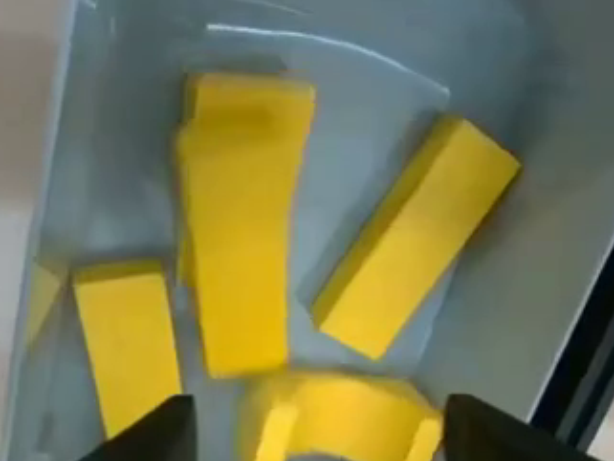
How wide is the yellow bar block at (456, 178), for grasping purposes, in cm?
About 2.9 cm, judging by the image.
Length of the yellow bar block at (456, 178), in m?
Probably 0.076 m.
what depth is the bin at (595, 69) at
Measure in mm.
I'd say 168 mm.
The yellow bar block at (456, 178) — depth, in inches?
I'd say 7.4 in.
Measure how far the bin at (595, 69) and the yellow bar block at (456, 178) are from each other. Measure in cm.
About 4.6 cm apart.
